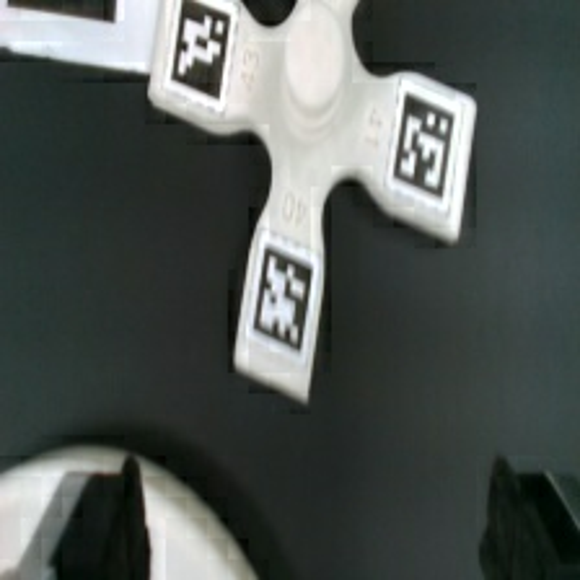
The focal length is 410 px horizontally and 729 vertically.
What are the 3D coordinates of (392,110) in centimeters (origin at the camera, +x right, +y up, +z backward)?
(3.8, 3.8, -16.0)

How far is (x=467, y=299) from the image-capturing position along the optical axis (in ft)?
0.56

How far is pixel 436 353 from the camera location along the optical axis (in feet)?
0.56

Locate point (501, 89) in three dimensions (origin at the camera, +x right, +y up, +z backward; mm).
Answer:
(87, 47, -174)

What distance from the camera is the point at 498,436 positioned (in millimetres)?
170

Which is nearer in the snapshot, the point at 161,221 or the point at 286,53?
the point at 286,53

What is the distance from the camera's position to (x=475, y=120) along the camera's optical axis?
0.17 m

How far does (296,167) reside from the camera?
0.527ft

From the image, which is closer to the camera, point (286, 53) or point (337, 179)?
point (286, 53)

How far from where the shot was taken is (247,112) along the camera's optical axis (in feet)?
0.53

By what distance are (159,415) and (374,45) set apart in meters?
0.13

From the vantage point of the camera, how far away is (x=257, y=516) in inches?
6.70

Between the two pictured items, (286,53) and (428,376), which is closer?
(286,53)

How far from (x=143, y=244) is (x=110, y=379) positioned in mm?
35

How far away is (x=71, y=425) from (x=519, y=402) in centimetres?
18.6

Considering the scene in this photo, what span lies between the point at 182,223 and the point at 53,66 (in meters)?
0.07

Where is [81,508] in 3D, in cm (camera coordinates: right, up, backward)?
(-3.8, -2.3, -7.4)

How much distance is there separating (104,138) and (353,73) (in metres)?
0.11

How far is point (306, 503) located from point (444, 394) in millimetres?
63

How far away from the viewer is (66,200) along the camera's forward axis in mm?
175

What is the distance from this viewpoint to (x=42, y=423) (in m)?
0.17
